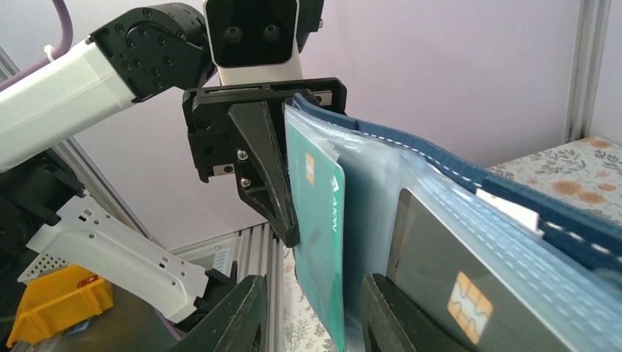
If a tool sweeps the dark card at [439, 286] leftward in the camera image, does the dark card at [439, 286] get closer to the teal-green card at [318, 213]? yes
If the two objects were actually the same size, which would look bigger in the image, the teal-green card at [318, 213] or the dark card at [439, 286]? the dark card
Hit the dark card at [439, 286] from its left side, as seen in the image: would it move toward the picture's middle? no
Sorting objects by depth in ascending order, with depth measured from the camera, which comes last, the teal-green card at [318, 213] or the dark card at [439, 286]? the teal-green card
